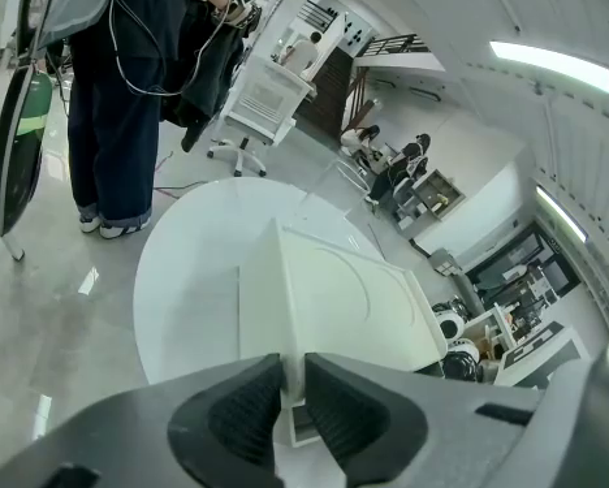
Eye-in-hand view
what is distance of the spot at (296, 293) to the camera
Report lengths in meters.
0.139 m.
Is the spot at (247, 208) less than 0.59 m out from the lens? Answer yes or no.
Yes.
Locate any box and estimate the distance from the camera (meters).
(327, 299), 0.150 m
